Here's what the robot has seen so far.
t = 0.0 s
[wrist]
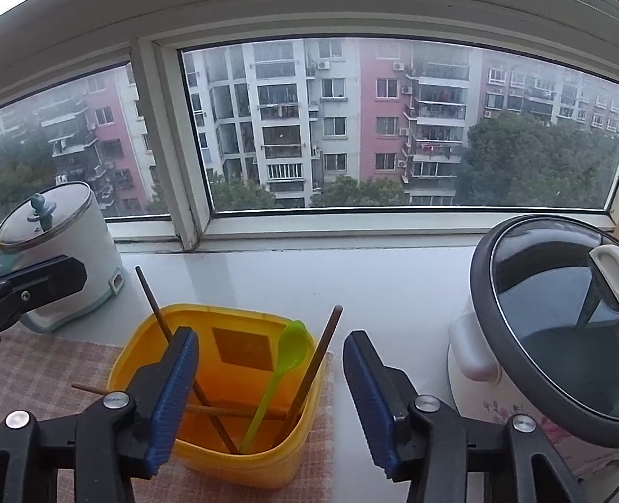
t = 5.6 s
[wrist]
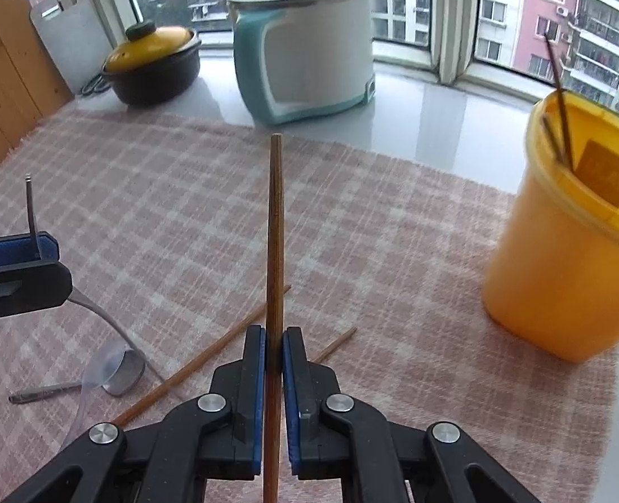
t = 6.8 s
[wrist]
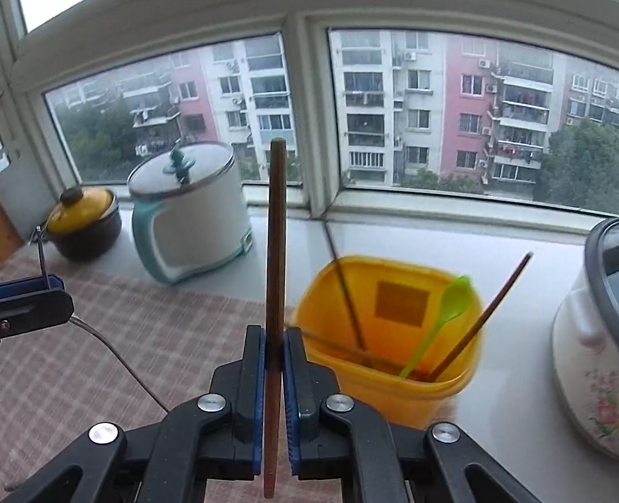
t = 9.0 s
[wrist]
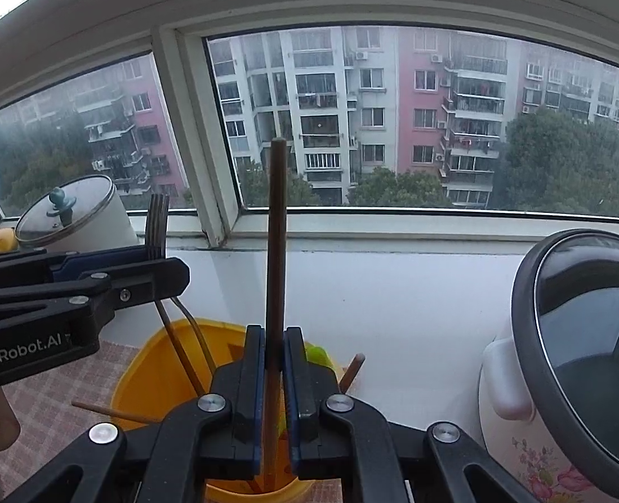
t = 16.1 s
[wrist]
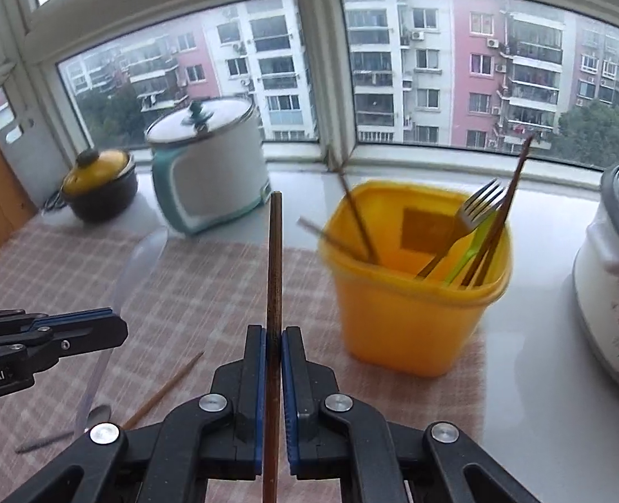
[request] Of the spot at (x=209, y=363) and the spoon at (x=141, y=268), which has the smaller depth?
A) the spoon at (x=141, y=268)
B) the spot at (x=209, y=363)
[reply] A
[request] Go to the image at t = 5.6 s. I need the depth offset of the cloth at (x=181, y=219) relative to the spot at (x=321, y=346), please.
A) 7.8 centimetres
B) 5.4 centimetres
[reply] A
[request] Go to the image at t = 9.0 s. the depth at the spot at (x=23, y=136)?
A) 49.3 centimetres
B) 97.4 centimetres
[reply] A
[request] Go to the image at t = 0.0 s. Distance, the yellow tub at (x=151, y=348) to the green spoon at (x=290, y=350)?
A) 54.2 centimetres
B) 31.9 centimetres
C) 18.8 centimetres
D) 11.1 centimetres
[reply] D
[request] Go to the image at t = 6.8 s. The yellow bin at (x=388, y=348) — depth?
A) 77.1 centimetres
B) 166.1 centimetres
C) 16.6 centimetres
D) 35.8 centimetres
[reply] D
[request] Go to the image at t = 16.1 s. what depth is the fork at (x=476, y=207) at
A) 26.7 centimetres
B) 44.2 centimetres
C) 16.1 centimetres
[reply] A
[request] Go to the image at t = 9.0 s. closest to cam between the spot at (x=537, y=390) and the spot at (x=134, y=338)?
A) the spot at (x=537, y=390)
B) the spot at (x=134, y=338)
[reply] A
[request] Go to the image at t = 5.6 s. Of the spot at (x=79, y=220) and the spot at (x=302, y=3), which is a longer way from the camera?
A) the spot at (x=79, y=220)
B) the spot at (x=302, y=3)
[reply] A
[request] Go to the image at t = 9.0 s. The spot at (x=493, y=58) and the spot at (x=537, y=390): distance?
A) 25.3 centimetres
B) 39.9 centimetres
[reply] B
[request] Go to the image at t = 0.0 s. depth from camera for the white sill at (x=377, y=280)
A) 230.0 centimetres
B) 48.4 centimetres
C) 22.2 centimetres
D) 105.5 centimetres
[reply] B
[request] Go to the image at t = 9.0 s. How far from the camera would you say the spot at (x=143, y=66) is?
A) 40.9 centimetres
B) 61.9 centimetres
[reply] A
